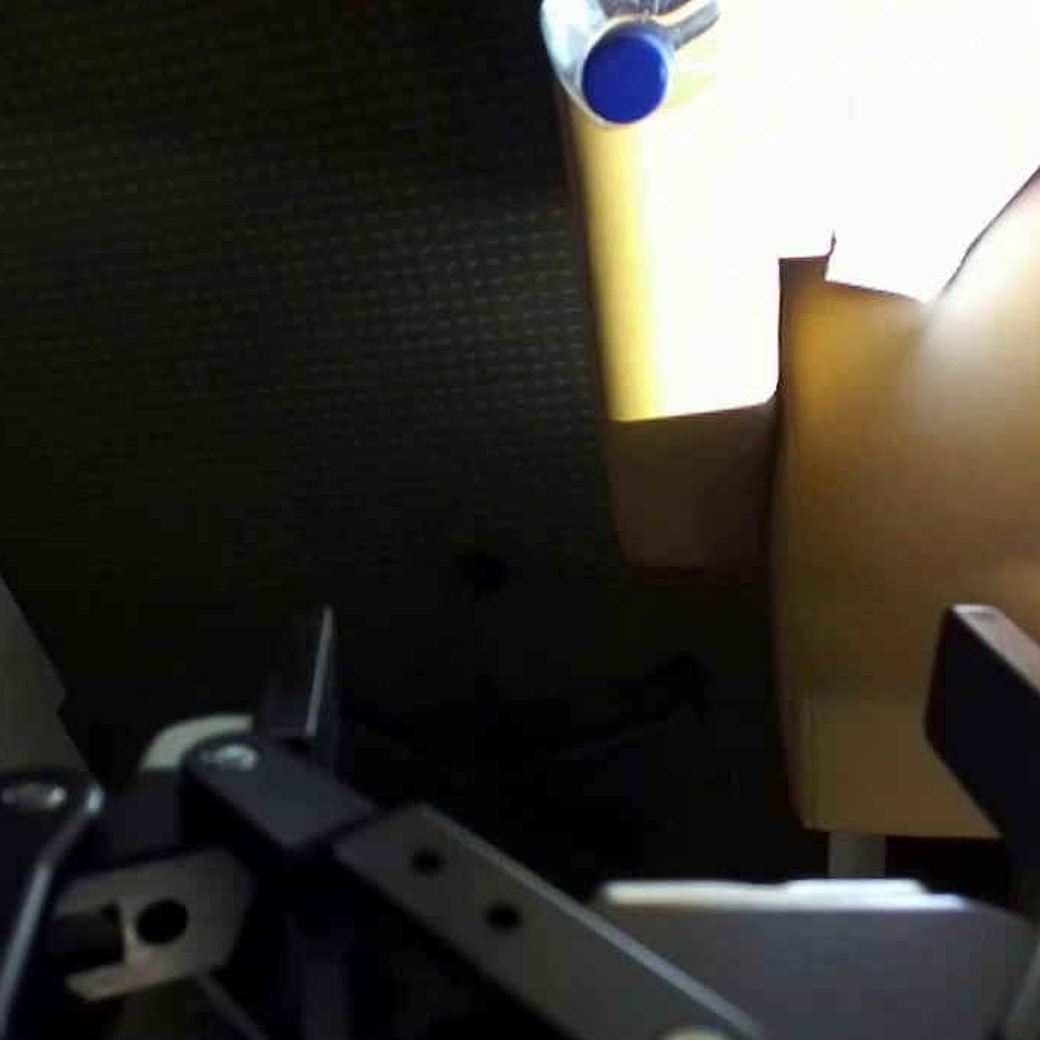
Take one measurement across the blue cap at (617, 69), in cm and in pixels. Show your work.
Real span ~ 2.9 cm
Opposite edges: (585, 61), (668, 82)
Span in the image = sqrt((668 - 585)**2 + (82 - 61)**2) = 86 px
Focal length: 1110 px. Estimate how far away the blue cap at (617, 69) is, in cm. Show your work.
Distance from the camera = focal length * real span / span in the image = 1110 * 2.9 / 86 = 37.4 cm
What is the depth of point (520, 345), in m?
1.308
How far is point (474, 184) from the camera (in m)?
1.190
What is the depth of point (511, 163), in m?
1.167
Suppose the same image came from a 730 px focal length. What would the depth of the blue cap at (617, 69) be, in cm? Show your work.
Distance from the camera = focal length * real span / span in the image = 730 * 2.9 / 86 = 24.6 cm
